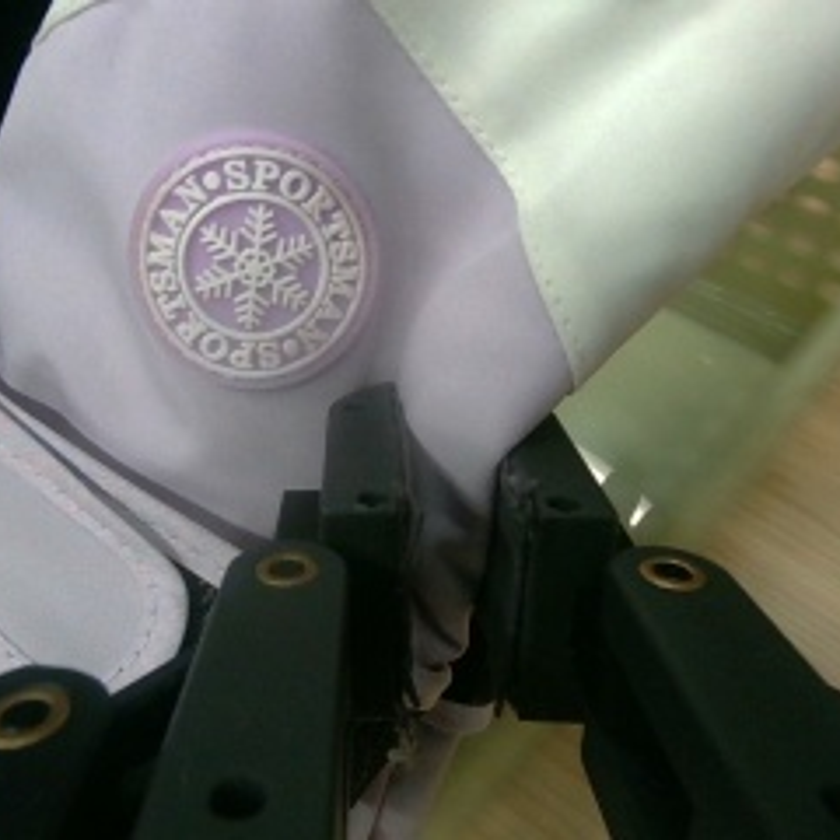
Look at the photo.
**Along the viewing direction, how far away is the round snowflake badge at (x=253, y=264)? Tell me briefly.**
The distance from the camera to the round snowflake badge at (x=253, y=264) is 89 millimeters.

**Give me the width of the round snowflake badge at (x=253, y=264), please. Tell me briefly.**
The span of the round snowflake badge at (x=253, y=264) from edge to edge is 27 millimeters.

